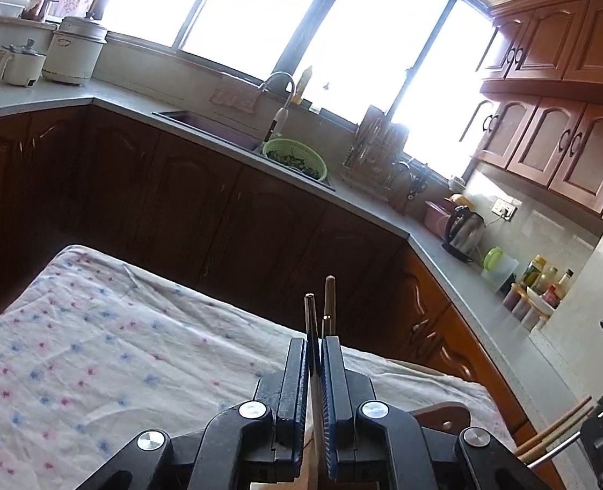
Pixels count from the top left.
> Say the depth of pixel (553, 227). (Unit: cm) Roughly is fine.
118 cm
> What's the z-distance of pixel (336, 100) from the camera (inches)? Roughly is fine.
68 in
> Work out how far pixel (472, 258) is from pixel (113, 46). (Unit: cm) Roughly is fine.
236 cm
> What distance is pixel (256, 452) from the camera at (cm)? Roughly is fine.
7 cm
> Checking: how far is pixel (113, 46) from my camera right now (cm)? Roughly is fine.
148 cm
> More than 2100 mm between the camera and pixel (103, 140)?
nope
